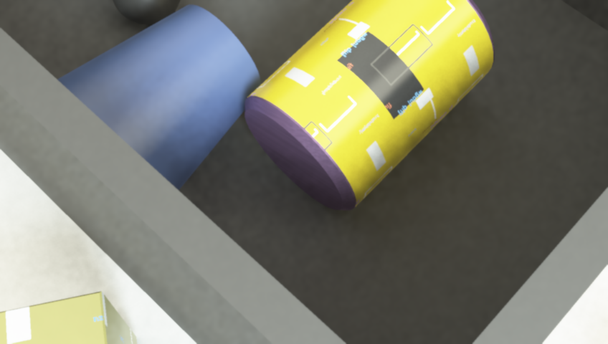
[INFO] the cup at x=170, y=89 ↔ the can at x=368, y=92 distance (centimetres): 9.0
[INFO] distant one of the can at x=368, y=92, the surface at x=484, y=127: surface at x=484, y=127
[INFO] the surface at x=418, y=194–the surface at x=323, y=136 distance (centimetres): 8.7
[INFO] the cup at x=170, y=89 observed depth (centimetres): 37.2
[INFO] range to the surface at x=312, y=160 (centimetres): 36.8
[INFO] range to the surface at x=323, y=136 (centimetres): 36.1
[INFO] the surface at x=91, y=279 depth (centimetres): 41.1
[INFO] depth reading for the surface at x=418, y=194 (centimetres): 42.6
